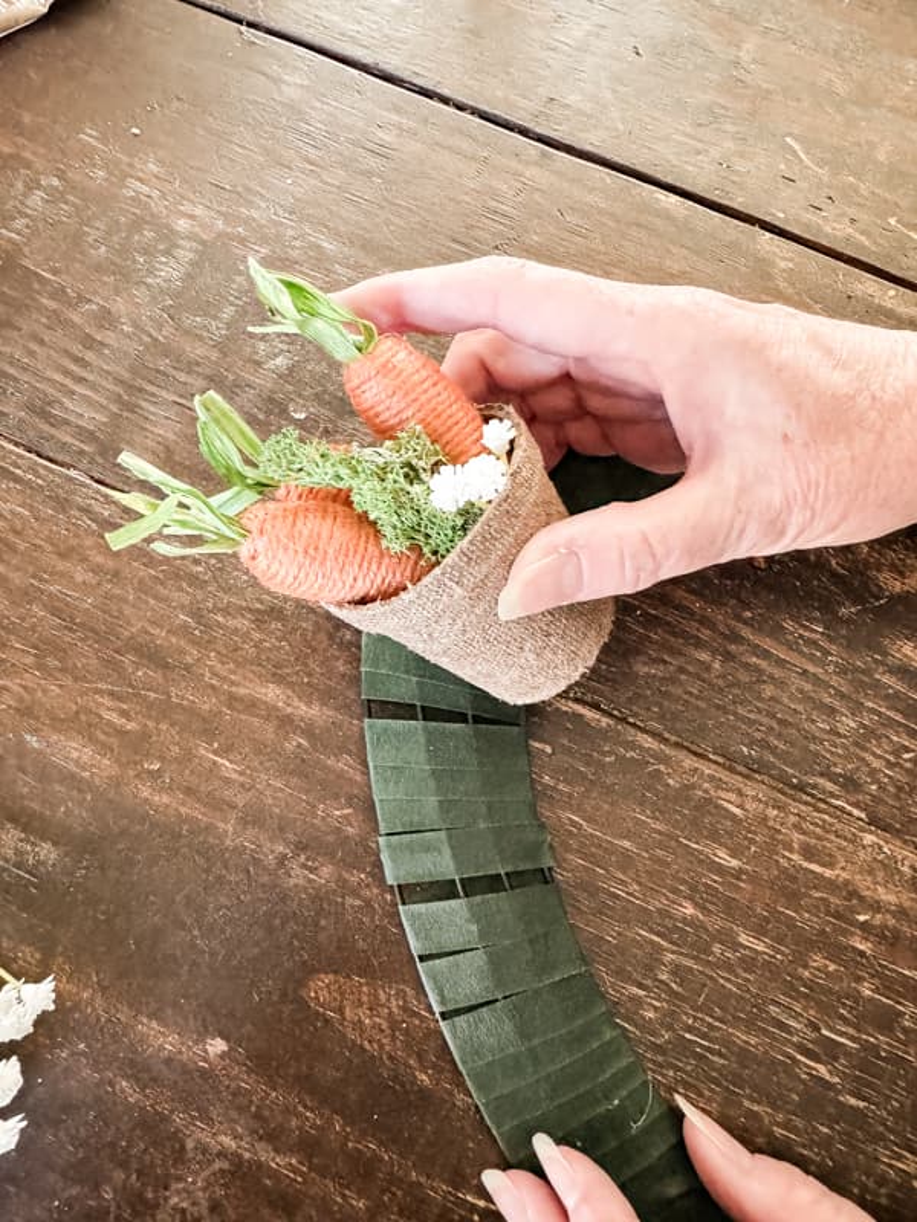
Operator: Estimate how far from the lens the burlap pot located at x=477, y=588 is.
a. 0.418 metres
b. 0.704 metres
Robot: a
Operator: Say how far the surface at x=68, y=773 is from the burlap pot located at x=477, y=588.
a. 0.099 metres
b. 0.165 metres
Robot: b
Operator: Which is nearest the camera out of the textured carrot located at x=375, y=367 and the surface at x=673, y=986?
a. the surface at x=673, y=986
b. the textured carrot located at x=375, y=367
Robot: b
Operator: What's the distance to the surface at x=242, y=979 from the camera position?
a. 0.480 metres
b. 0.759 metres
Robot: a
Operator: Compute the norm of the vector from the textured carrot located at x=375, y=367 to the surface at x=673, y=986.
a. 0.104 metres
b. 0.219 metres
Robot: b
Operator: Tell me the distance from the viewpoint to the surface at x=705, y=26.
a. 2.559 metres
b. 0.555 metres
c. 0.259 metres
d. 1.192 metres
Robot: b
